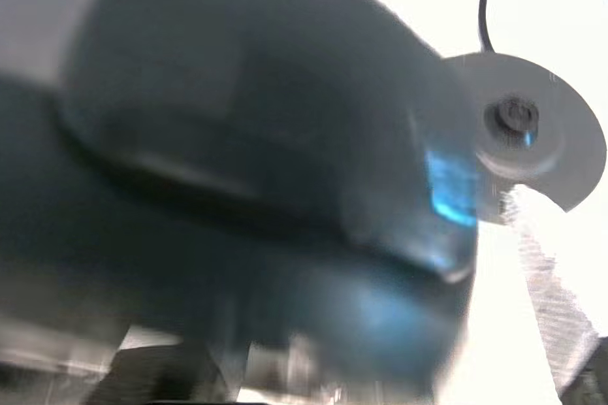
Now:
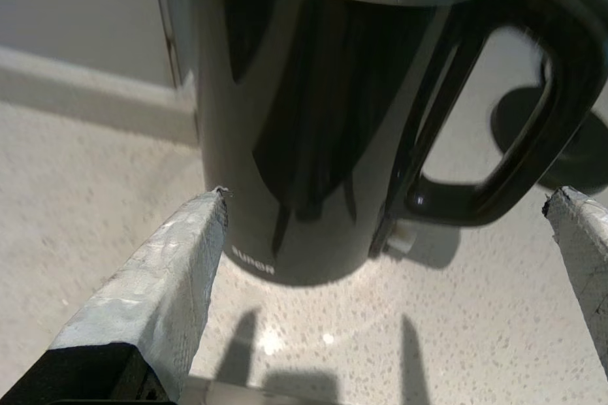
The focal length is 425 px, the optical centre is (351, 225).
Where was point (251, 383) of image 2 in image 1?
out of view
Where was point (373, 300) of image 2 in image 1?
out of view
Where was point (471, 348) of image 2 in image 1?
out of view
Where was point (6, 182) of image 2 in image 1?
out of view
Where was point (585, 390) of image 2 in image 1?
out of view
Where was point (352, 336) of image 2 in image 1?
out of view
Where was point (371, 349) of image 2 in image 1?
out of view
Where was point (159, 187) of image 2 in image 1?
out of view
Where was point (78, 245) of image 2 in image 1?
out of view
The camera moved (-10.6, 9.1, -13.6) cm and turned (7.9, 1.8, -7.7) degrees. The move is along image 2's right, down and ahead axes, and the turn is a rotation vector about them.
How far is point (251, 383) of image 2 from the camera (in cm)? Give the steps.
Match in image 1: out of view, so can't triangulate
Estimated depth: about 26.6 cm
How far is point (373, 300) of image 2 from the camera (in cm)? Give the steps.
Match in image 1: out of view, so can't triangulate
Estimated depth: about 31.1 cm
